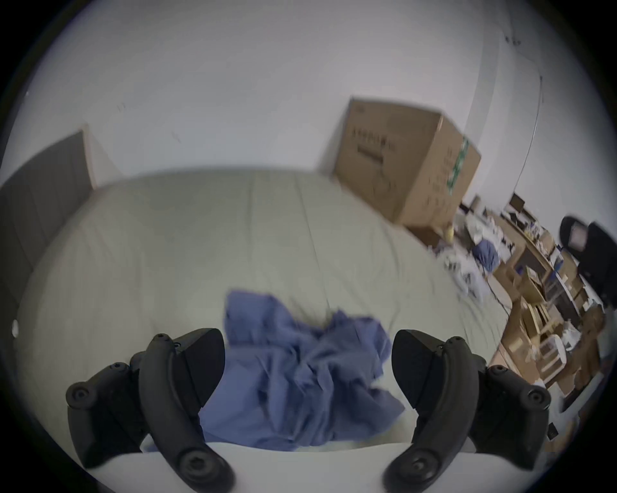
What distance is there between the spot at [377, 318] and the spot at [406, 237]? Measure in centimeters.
roughly 42.1 cm

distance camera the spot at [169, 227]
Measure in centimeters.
roughly 38.1 cm

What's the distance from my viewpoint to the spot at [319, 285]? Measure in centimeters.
roughly 36.9 cm

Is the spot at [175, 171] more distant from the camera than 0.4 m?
yes

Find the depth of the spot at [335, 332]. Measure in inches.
roughly 10.7 in

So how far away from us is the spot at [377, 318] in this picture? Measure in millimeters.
roughly 337 mm

